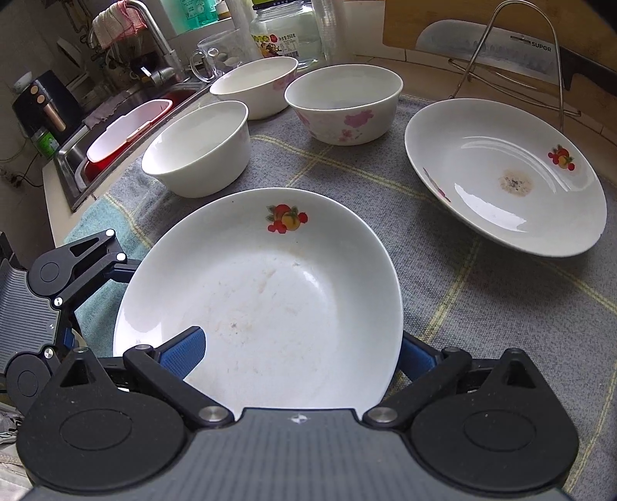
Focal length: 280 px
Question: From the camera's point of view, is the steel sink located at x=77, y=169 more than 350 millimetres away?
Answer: Yes

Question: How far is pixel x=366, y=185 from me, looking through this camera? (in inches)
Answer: It's about 8.5 inches away.

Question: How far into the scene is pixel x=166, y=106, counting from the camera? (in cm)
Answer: Pixel x=166, y=106 sits about 47.2 centimetres away.

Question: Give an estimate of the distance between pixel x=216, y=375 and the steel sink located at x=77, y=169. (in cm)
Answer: Around 60.2 centimetres, point to point.

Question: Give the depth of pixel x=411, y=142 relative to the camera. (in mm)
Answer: 189 millimetres.

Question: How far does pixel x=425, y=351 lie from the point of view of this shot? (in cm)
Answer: Estimated at 9.9 centimetres.

